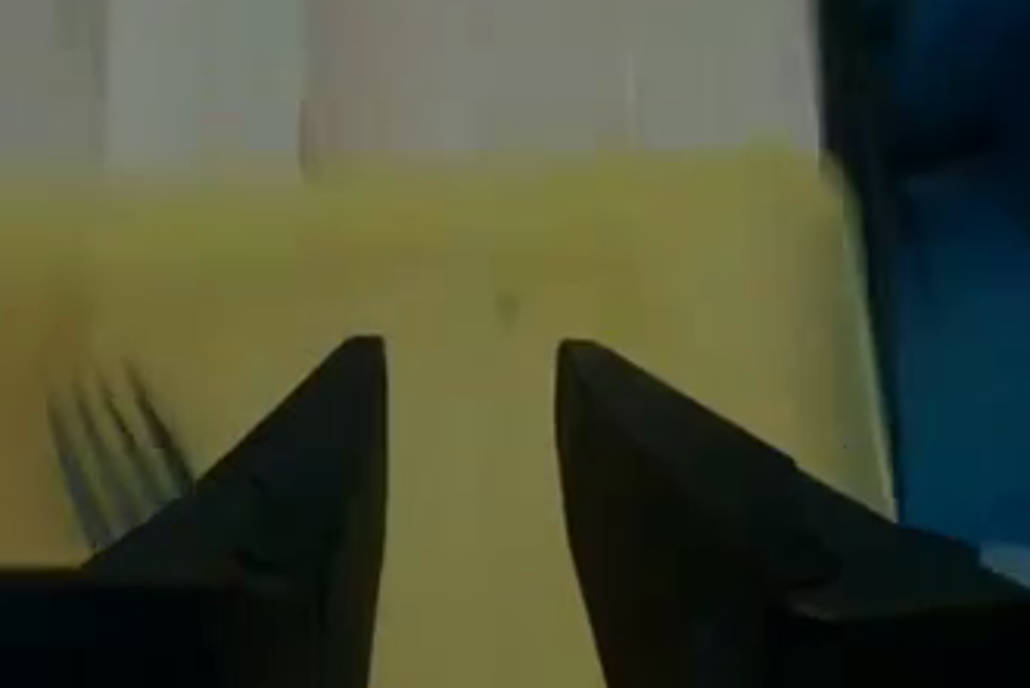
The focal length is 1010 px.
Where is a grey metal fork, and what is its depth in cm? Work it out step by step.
Pixel: (129, 474)
Endpoints: (64, 477), (164, 420)
Size in pixels = sqrt((164 - 64)^2 + (477 - 420)^2) = 115 px
Actual size: about 2.4 cm
Depth = focal length * actual size / size in pixels = 1010 * 2.4 / 115 = 21.1 cm
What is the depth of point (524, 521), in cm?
24.9
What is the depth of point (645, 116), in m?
0.278
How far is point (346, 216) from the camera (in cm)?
25.0
